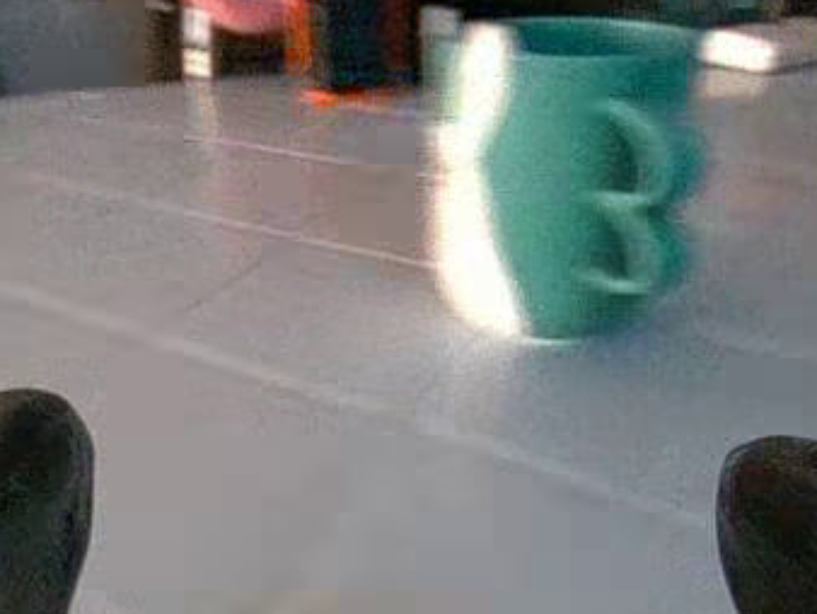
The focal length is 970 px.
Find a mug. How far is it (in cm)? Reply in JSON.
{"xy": [566, 141], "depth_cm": 27.0}
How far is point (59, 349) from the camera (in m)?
0.333
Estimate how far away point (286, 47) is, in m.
0.703
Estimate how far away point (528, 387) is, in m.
0.296
